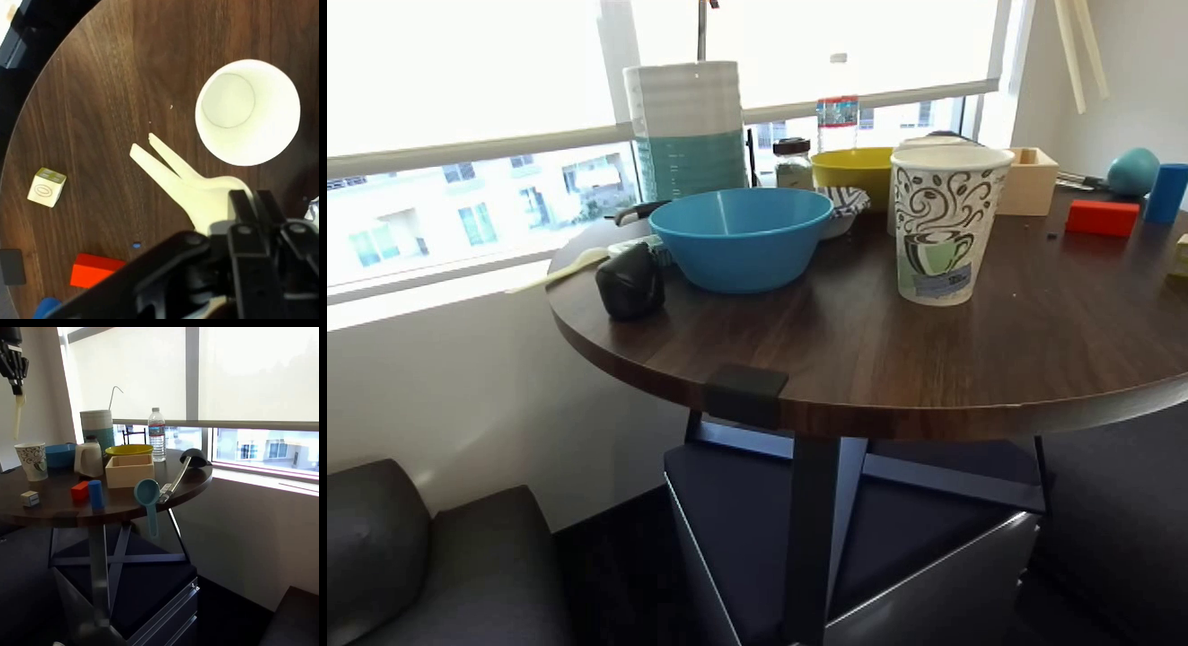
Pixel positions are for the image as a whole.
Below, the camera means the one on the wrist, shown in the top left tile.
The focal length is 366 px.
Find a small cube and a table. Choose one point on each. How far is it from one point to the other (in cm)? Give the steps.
Small cube: pixel (46, 188), depth: about 40.5 cm
Table: pixel (90, 126), depth: about 41.7 cm
Offset in the image plane: about 8.4 cm
Depth offset = 41.7 - 40.5 = 1.2 cm
Straight-line distance = sqrt(offset in the image plane^2 + depth offset^2) = sqrt(8.4^2 + 1.2^2) = 8.5 cm
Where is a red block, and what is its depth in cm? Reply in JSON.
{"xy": [95, 270], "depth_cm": 44.3}
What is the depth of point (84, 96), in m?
0.407
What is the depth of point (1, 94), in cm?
134.2
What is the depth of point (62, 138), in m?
0.420
